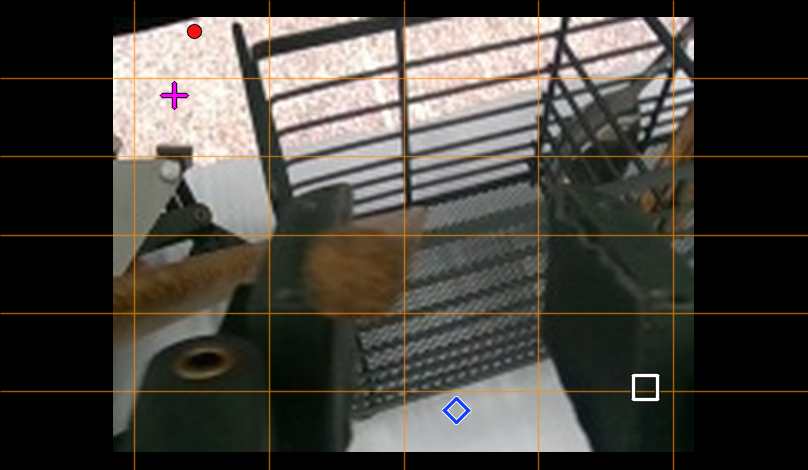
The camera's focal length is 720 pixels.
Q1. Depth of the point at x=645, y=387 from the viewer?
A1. 7.4 cm.

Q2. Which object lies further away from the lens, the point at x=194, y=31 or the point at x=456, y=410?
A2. The point at x=194, y=31.

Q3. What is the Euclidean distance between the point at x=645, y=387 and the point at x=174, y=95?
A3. 131.4 cm.

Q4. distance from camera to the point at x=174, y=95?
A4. 128.4 cm.

